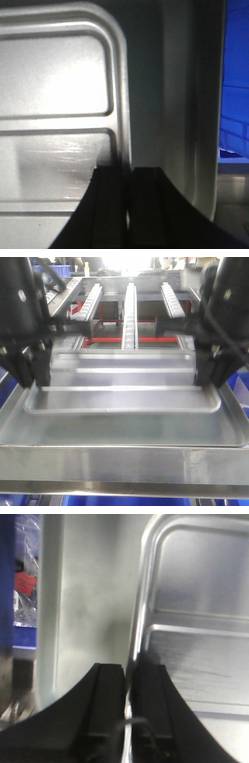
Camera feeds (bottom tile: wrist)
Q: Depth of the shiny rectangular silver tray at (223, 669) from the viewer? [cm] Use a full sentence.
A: The shiny rectangular silver tray at (223, 669) sits 13.5 cm from the camera.
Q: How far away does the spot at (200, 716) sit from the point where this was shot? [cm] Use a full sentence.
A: The spot at (200, 716) sits 14.4 cm from the camera.
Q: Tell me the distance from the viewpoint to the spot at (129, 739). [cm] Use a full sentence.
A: The spot at (129, 739) has a depth from the camera of 12.9 cm.
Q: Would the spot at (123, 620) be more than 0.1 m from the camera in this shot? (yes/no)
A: Yes.
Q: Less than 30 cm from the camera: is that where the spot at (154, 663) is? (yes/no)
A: Yes.
